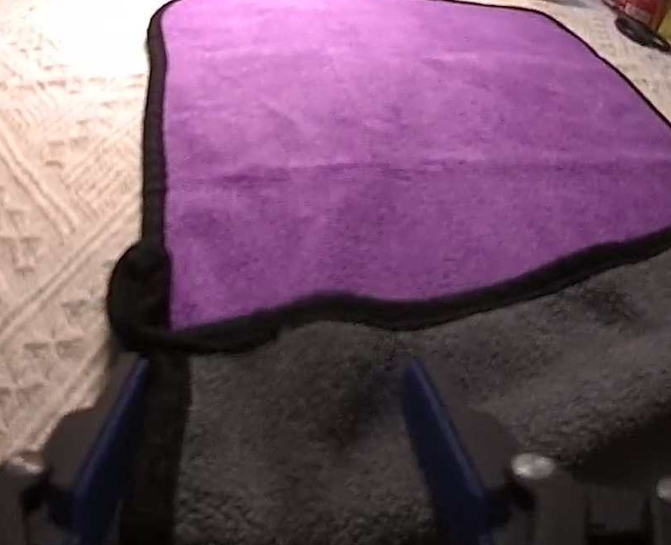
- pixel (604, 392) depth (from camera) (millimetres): 122
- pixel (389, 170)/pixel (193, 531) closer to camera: pixel (193, 531)
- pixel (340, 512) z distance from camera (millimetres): 97
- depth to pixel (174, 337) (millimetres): 127
